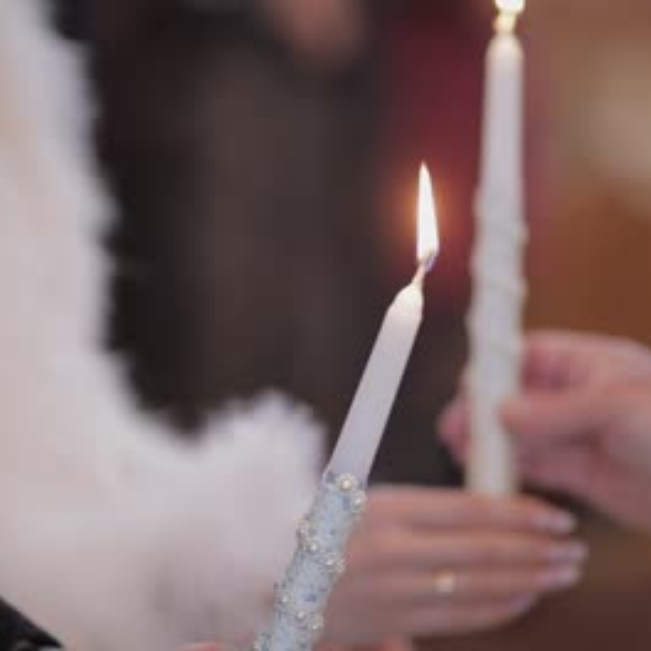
From the lens, the spot at pixel (25, 257) is about 1049 mm away.
Along the camera's viewing axis, the candle flame near (425, 220) is 852 mm out.
The range from the camera to the spot at pixel (43, 75) is 1052 mm.
The range from the camera to the spot at pixel (11, 40) is 1010 mm.
Taking depth into account, the spot at pixel (25, 257) and the candle flame near (425, 220) are 278 mm apart.
The spot at pixel (43, 274) lies at roughly 1065 mm from the camera.
